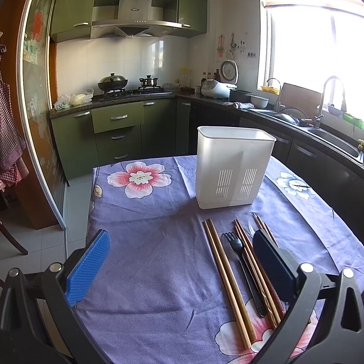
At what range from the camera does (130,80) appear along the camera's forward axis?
1774mm

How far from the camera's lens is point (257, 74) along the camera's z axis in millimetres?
1297

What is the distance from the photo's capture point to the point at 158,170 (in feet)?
1.551

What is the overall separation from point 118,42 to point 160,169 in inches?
78.43

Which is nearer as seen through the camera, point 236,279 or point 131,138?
point 236,279

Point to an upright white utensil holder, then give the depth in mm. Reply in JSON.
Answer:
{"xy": [232, 168], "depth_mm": 298}

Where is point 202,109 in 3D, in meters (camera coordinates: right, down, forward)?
(0.174, -0.594, 1.320)

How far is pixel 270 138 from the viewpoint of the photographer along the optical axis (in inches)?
11.56

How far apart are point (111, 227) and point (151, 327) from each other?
19.6cm

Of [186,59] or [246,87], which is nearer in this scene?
[246,87]

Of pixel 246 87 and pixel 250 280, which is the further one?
pixel 246 87

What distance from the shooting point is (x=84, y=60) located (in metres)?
1.357

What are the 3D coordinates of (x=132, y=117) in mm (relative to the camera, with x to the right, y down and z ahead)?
(-443, -589, 1435)

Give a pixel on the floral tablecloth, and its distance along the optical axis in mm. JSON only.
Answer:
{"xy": [154, 252], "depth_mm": 261}

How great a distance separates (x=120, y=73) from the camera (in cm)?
166.0

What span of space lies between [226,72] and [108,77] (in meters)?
1.175

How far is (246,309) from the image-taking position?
176 mm

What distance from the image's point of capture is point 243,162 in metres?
0.294

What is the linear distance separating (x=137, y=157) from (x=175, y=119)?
570mm
